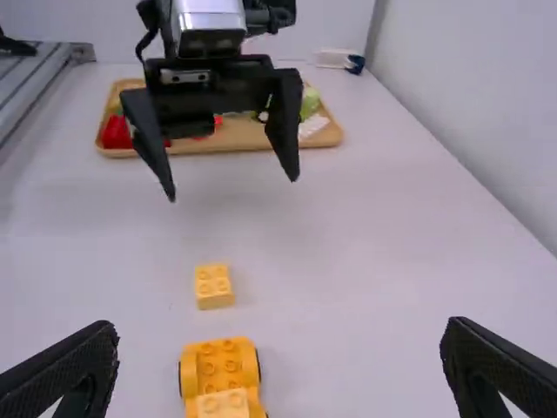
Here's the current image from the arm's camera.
<question>In this wrist-cam shot, is the yellow block at (213, 287) on the left or the right side of the fingers?</question>
<answer>left</answer>
<question>How far past the fingertips, in the pointing direction, is the yellow block at (213, 287) (centimetres)?</question>
<answer>approximately 17.7 cm</answer>
